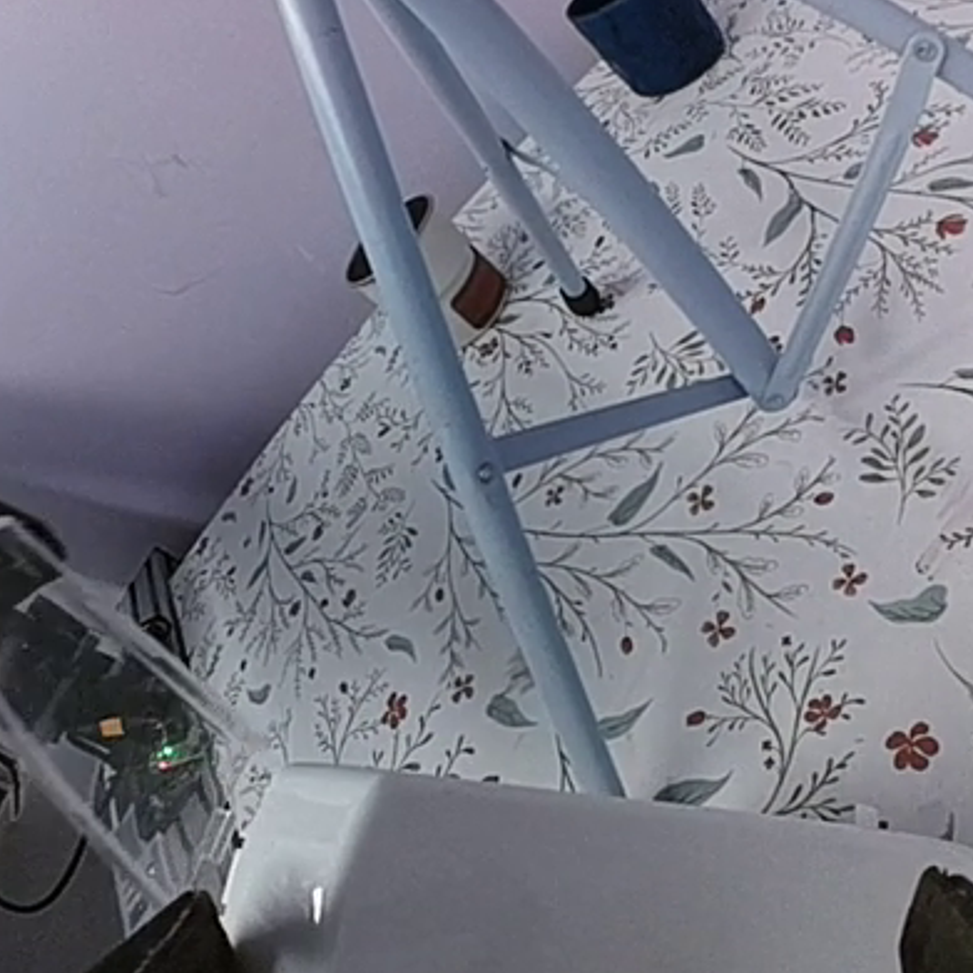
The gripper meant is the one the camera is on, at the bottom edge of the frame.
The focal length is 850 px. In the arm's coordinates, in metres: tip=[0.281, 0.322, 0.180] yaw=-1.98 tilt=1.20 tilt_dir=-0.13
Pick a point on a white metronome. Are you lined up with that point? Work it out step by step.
White metronome: pixel (588, 924)
Going straight down, the gripper lands at: (622, 950)
Offset right in the picture: about -0.003 m
Offset up in the picture: about 0.004 m
Picture right, in the arm's axes = (cos(yaw), sin(yaw)) = (cos(-1.98), sin(-1.98)) = (-0.398, -0.917)
Picture up, in the arm's axes = (-sin(yaw), cos(yaw)) = (0.917, -0.398)
Move = offset right * picture right + offset up * picture up = -0.003 * (-0.398, -0.917) + 0.004 * (0.917, -0.398) = (0.005, 0.001) m
Target = tip + move = (0.281, 0.322) + (0.005, 0.001) = (0.286, 0.323) m
Distance to move = sqrt(0.005^2 + 0.001^2) = 0.005 m
Lined up (within 0.02 m)? 0.005 < 0.02, so yes
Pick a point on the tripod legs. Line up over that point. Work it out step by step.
Tripod legs: pixel (513, 454)
Going straight down, the gripper lands at: (622, 950)
Offset right in the picture: about -0.055 m
Offset up in the picture: about 0.147 m
Picture right, in the arm's axes = (cos(yaw), sin(yaw)) = (cos(-1.98), sin(-1.98)) = (-0.398, -0.917)
Picture up, in the arm's axes = (-sin(yaw), cos(yaw)) = (0.917, -0.398)
Move = offset right * picture right + offset up * picture up = -0.055 * (-0.398, -0.917) + 0.147 * (0.917, -0.398) = (0.157, -0.008) m
Target = tip + move = (0.281, 0.322) + (0.157, -0.008) = (0.438, 0.314) m
Distance to move = sqrt(0.157^2 + (-0.008)^2) = 0.157 m
Already lined up (within 0.02 m)? 0.157 >= 0.02, so no
